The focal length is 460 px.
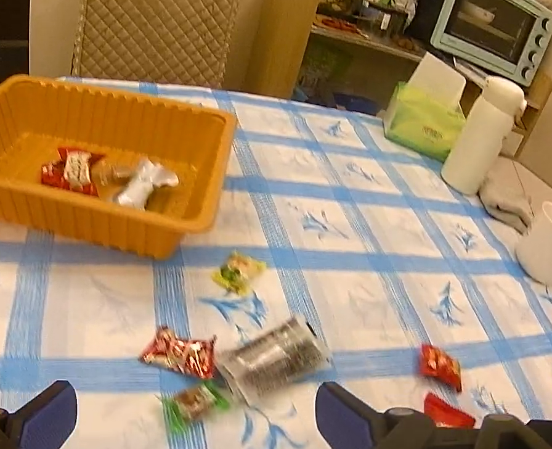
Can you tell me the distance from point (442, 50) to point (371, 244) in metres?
1.035

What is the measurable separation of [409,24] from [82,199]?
1.286 m

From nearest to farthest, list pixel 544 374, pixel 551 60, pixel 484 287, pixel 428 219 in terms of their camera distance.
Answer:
pixel 544 374, pixel 484 287, pixel 428 219, pixel 551 60

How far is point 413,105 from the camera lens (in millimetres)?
712

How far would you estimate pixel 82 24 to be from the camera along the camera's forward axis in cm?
106.5

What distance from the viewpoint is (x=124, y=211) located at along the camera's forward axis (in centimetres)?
32.6

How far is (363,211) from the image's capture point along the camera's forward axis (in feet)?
1.778

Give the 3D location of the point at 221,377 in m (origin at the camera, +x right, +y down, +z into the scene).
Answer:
(-0.037, 0.106, 0.307)

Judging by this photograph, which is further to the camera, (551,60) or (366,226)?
(551,60)

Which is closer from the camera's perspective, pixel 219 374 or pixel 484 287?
pixel 219 374

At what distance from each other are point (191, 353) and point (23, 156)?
30.8cm

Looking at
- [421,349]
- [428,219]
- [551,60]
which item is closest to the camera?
[421,349]

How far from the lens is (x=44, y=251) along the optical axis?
354 mm

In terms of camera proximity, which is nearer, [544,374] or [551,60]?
[544,374]

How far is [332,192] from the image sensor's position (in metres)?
0.556

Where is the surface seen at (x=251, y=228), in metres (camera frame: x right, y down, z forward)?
(-0.024, 0.004, 0.456)

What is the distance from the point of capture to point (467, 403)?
1.182ft

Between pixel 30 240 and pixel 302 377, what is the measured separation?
258 mm

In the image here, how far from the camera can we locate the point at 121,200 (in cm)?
39.8

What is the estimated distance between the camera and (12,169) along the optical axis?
424mm

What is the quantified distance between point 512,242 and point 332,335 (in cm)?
39.1

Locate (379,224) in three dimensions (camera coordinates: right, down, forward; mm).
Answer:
(122, -1, 531)

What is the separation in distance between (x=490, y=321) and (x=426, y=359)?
0.138m
